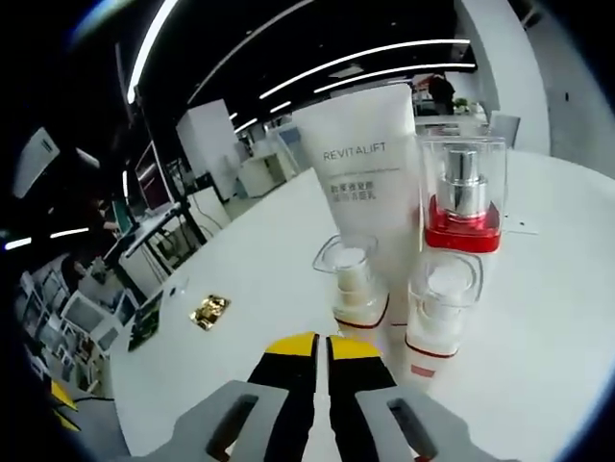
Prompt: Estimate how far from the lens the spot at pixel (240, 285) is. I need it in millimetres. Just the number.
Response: 307

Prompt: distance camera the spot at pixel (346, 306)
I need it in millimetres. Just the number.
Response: 99

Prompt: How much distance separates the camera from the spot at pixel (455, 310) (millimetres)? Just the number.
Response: 64

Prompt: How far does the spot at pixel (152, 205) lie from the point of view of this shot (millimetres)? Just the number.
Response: 637

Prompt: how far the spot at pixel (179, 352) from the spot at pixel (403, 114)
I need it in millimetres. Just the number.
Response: 353

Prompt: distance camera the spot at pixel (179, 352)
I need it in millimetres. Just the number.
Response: 210

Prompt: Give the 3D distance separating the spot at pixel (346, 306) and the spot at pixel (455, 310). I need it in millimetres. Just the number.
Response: 53

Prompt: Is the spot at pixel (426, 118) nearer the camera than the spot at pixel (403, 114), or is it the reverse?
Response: spot at pixel (403, 114)

